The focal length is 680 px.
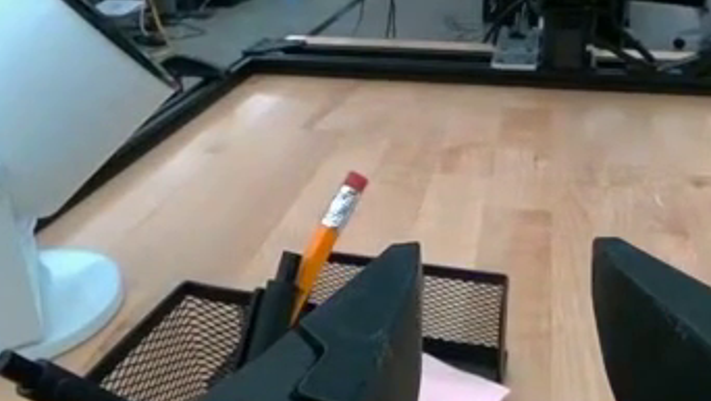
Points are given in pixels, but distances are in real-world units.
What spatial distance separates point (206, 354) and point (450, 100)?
417 mm

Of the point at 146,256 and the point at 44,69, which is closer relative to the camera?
the point at 44,69

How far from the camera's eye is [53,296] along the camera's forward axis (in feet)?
1.336

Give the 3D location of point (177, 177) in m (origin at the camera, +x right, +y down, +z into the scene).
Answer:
(-0.142, -0.020, 0.569)

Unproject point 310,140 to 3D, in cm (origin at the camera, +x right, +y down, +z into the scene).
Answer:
(-3.9, -5.6, 62.3)

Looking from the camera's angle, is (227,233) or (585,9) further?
(585,9)

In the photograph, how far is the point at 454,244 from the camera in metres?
0.450

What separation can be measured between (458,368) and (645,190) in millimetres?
253

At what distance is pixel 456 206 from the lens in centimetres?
49.8

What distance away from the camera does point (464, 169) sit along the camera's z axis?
1.811 ft

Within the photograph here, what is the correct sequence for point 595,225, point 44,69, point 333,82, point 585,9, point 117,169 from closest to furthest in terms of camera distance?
1. point 44,69
2. point 595,225
3. point 117,169
4. point 585,9
5. point 333,82

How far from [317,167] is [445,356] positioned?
0.259m

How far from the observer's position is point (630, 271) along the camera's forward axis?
0.087m

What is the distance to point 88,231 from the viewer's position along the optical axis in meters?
0.496

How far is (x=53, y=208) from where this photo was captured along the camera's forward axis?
1.162 feet

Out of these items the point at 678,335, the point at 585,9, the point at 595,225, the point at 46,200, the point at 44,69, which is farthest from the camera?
the point at 585,9

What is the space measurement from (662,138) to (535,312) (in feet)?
0.984

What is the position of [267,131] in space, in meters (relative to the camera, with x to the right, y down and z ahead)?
(-0.082, -0.066, 0.650)

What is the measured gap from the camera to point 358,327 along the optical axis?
3.00 inches

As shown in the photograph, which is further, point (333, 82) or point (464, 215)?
point (333, 82)

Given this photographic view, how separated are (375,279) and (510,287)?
328 mm

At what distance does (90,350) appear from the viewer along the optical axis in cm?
38.1

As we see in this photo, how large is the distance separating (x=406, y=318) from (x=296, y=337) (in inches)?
0.72
